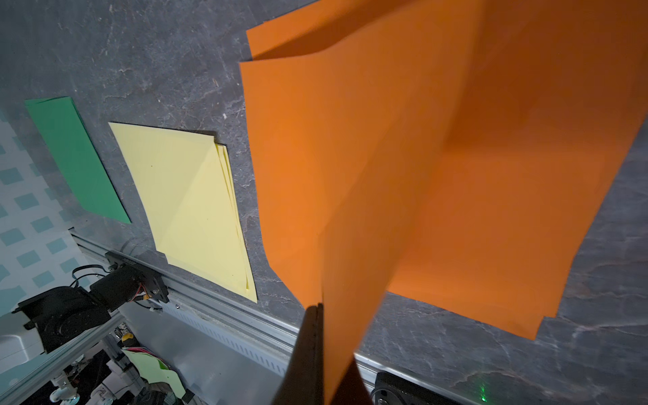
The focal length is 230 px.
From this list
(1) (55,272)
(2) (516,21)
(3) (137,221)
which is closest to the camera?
(2) (516,21)

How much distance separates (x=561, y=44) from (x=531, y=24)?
0.015 m

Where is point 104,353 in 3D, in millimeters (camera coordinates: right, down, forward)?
(-979, 671, 1034)

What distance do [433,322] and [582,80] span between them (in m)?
0.170

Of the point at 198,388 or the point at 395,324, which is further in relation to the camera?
the point at 198,388

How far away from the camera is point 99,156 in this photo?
1.127ft

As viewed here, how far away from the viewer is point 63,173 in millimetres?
440

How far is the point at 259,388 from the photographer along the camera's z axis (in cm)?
43.0

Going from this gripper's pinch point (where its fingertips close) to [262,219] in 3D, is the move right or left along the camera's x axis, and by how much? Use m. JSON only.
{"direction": "left", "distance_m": 0.058}

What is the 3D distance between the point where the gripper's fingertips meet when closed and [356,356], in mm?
194

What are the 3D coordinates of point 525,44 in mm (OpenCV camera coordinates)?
(94, -64, 102)

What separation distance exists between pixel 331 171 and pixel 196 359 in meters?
0.613

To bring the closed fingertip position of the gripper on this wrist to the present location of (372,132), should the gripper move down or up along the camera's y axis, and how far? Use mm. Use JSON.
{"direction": "up", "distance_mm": 89}

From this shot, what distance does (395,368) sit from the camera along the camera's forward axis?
23.0cm

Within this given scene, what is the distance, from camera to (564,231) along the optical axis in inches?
4.83

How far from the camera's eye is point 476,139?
0.124 meters

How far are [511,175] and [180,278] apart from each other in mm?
458

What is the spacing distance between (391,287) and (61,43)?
44.8cm

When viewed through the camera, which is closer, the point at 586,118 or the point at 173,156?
the point at 586,118

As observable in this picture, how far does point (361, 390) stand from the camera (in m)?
0.059

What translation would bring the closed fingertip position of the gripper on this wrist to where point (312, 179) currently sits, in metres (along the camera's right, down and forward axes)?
(-0.006, -0.063, 0.084)

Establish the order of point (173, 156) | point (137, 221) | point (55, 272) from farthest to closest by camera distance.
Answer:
point (55, 272)
point (137, 221)
point (173, 156)

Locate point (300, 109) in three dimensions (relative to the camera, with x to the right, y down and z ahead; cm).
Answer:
(-1.3, -5.8, 16.1)

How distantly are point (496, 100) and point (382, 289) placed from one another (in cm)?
14.4

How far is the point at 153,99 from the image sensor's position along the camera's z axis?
0.768 feet

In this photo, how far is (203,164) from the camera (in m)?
0.232

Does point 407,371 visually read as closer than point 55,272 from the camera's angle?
Yes
